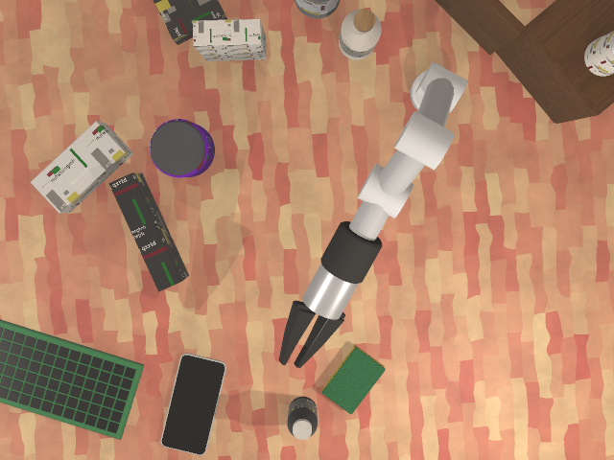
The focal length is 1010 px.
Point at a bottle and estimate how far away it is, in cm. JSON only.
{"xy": [302, 418], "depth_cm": 155.9}
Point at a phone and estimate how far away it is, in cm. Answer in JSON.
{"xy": [193, 403], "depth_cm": 166.4}
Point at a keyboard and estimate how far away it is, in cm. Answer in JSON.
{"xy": [66, 379], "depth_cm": 165.4}
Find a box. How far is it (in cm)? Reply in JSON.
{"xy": [230, 39], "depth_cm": 144.6}
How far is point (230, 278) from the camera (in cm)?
166.1
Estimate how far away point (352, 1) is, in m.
1.636
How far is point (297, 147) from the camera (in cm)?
164.9
